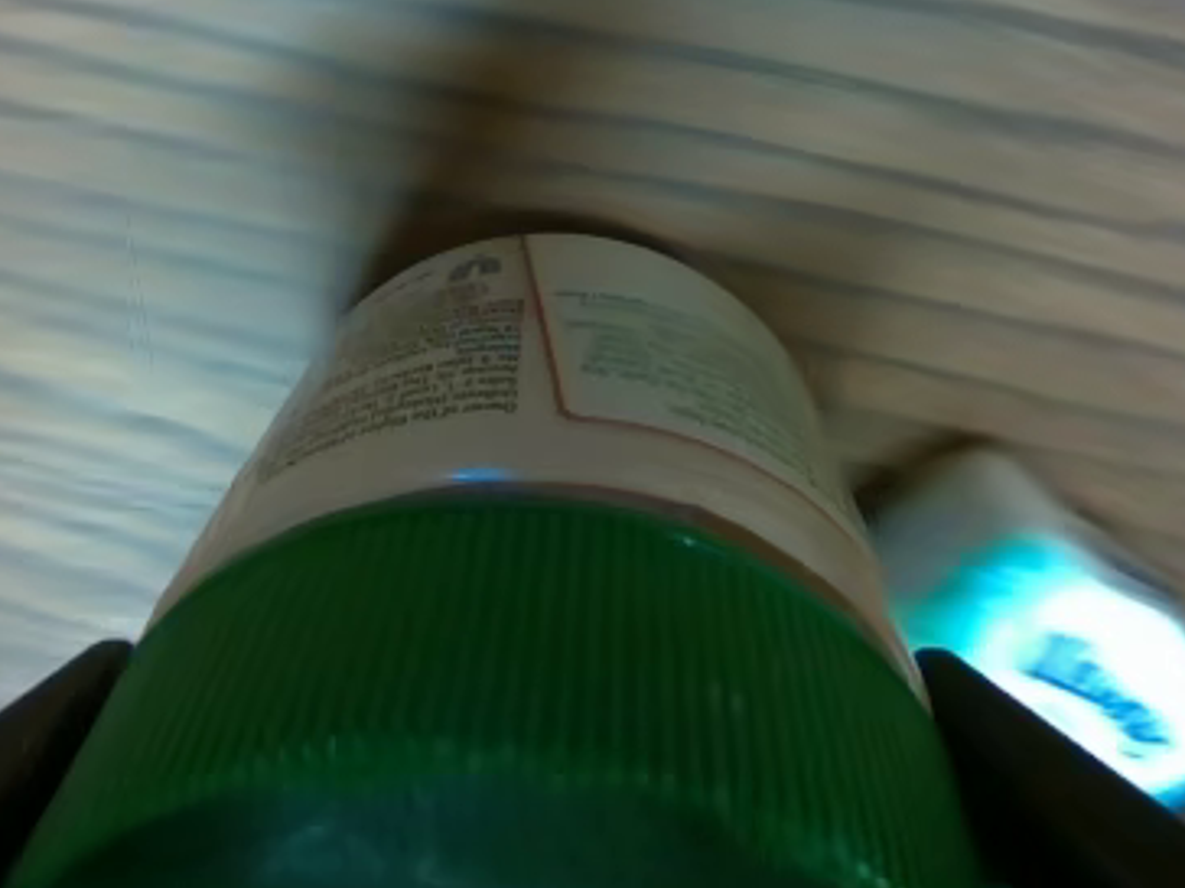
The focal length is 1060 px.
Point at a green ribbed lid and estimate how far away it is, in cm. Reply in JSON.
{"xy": [496, 694], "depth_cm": 6.0}
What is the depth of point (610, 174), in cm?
12.9
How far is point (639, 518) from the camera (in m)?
0.073
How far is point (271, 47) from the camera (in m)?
0.123
